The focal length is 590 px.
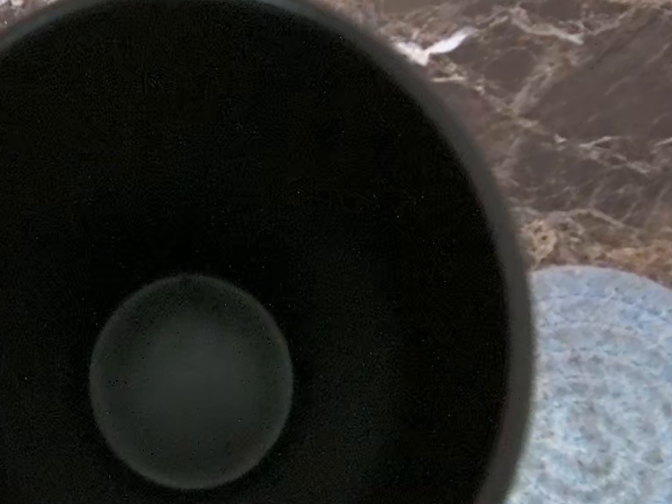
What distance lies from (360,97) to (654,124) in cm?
18.0

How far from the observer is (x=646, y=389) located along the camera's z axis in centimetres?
21.6

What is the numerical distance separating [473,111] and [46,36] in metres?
0.177

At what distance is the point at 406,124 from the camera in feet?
0.290

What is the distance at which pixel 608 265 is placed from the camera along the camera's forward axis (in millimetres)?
230

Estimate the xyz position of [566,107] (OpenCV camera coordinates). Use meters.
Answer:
(0.070, -0.043, 0.240)

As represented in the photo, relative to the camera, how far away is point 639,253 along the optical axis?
0.764ft

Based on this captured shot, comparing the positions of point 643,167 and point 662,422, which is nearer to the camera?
point 662,422

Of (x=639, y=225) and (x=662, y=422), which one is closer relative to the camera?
(x=662, y=422)

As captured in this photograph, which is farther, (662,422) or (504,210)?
(662,422)

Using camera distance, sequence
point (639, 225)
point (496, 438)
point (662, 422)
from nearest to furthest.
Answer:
point (496, 438)
point (662, 422)
point (639, 225)

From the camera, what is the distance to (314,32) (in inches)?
3.36

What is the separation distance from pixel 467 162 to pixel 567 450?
0.494 feet

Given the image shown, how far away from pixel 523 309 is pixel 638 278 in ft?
0.516

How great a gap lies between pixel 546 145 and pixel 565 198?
18 millimetres

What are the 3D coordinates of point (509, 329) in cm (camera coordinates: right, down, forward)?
(1.9, 0.9, 8.1)

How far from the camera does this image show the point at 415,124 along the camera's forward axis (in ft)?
0.285

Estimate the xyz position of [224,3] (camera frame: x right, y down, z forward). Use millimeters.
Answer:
(-16, -31, 83)

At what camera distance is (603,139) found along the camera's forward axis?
0.786 feet

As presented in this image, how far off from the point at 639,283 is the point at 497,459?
16.3 centimetres

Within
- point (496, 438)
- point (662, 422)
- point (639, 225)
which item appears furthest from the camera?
point (639, 225)

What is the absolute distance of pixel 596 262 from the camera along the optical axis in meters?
0.230

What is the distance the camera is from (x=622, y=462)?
21.0cm
